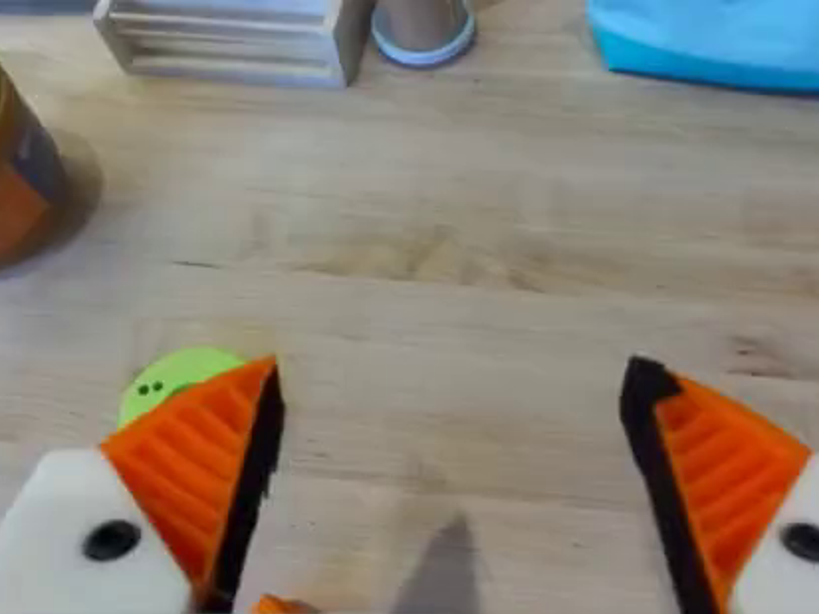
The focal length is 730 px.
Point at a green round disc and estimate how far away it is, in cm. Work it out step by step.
Pixel: (189, 365)
Edge pixels: (120, 402), (221, 351)
Size in the image = √((221 - 120)² + (402 - 351)²) = 113 px
Real size ≈ 6.7 cm
Depth = focal length × real size / size in the image = 730 × 6.7 / 113 = 43.3 cm
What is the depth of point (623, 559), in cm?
39.8
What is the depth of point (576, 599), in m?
0.39
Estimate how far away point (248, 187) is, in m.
0.52
